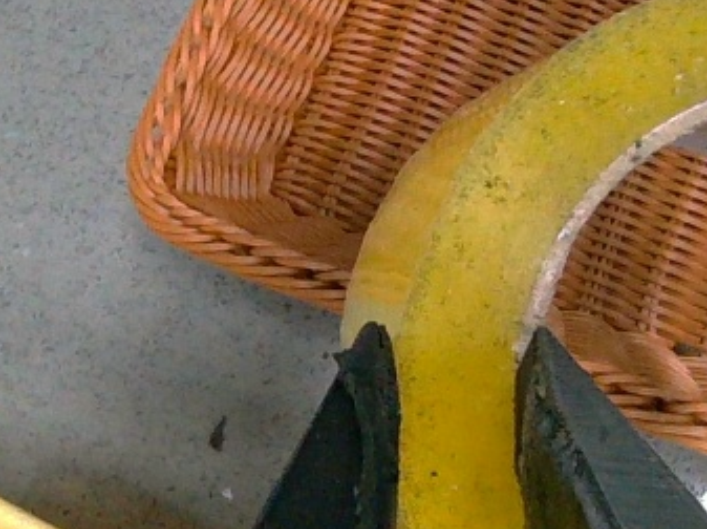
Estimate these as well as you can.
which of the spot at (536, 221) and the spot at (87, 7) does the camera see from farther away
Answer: The spot at (87, 7)
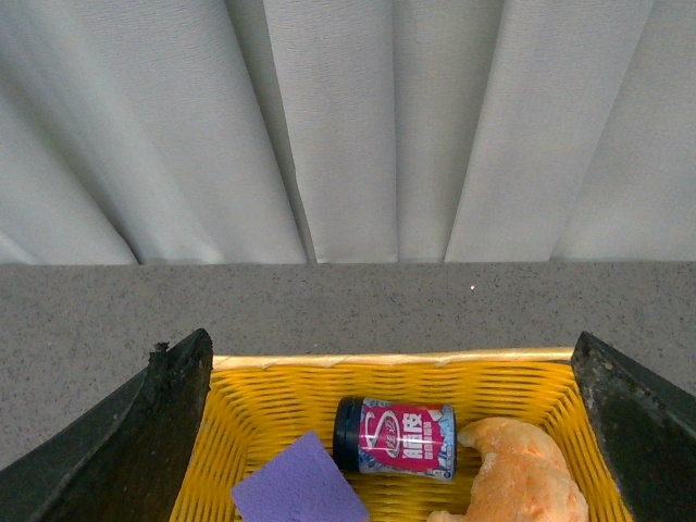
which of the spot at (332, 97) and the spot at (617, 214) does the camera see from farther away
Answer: The spot at (617, 214)
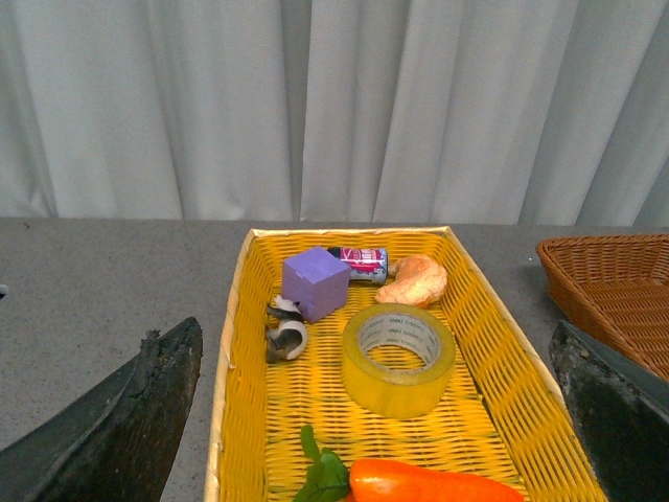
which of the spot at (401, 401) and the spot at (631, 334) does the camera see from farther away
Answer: The spot at (631, 334)
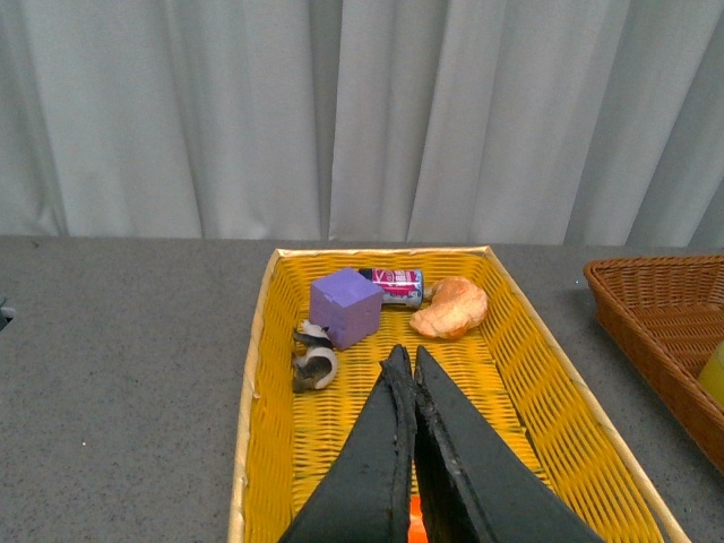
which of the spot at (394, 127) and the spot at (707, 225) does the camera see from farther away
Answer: The spot at (707, 225)
